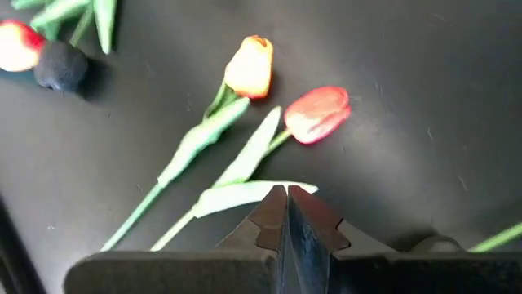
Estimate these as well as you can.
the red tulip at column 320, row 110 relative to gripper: right 2.8 cm; up 1.9 cm; forward 7.9 cm
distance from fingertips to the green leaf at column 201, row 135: 11.5 cm
